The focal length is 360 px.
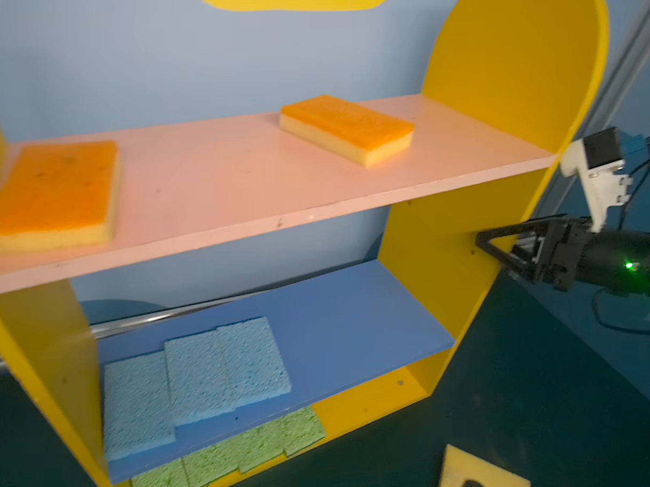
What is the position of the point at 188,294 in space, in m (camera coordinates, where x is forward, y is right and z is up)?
(0.614, -0.250, -0.088)

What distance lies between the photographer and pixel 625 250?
393 mm

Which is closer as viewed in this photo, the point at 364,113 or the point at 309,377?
the point at 364,113

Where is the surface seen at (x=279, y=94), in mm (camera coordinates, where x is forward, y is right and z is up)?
(510, -67, 185)

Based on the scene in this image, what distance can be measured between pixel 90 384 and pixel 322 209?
1.006 feet

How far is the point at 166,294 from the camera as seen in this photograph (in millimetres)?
593

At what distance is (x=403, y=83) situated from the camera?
590mm

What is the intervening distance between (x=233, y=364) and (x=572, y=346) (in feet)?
2.317

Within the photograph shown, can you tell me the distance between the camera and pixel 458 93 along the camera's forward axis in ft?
1.564

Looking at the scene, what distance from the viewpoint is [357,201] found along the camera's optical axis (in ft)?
0.968

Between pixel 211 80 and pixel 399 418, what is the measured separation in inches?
21.59

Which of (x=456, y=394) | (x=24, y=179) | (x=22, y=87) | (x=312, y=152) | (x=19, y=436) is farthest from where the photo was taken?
(x=456, y=394)

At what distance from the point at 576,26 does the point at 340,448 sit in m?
0.530

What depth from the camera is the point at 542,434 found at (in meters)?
0.613

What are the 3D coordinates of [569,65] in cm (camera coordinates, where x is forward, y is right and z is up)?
(38.1, 21.4, 14.5)

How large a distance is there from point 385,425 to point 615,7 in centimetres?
71.8

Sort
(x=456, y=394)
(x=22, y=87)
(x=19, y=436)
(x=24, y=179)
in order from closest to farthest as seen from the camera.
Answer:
(x=24, y=179), (x=22, y=87), (x=19, y=436), (x=456, y=394)

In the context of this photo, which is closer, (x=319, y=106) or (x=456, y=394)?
(x=319, y=106)

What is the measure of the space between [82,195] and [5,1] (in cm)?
28.0

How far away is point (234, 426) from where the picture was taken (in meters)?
0.388

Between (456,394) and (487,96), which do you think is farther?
(456,394)

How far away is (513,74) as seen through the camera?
0.421 meters

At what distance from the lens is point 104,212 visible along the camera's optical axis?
205mm
